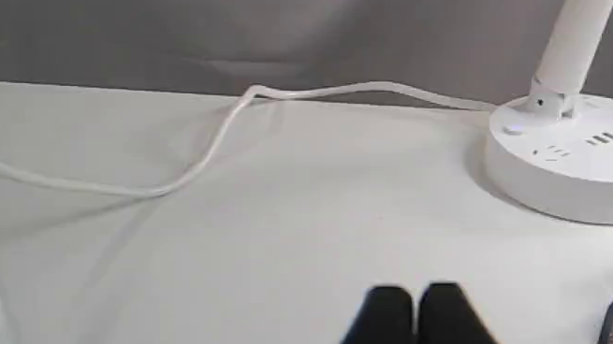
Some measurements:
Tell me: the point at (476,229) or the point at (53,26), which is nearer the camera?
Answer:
The point at (476,229) sits closer.
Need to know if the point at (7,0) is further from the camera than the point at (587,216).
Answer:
yep
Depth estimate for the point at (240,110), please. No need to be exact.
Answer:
The camera is 67cm from the point at (240,110).
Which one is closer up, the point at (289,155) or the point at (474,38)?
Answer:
The point at (289,155) is closer.
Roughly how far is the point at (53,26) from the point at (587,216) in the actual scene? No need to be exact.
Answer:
roughly 126cm
